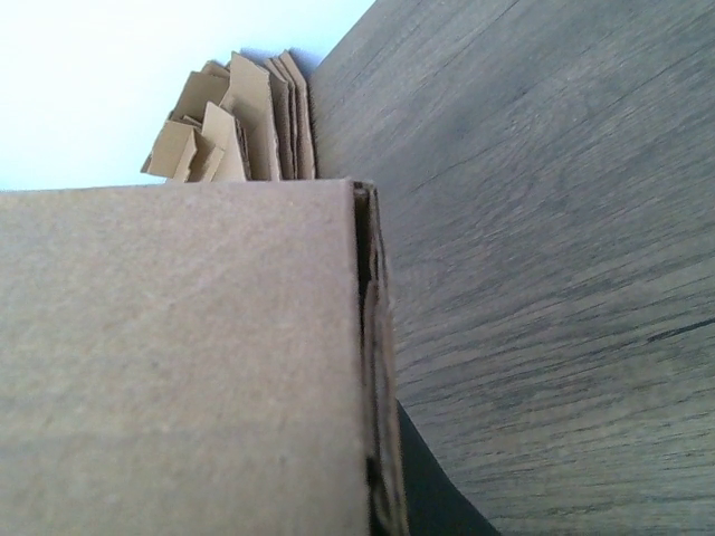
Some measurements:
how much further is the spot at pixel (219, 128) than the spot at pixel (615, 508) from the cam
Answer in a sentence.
The spot at pixel (219, 128) sits 0.363 meters further back.
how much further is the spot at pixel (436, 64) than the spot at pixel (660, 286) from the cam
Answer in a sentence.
The spot at pixel (436, 64) sits 0.158 meters further back.
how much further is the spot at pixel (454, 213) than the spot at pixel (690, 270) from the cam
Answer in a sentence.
The spot at pixel (454, 213) sits 0.101 meters further back.
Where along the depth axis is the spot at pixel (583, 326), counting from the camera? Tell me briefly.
Roughly 0.186 meters.
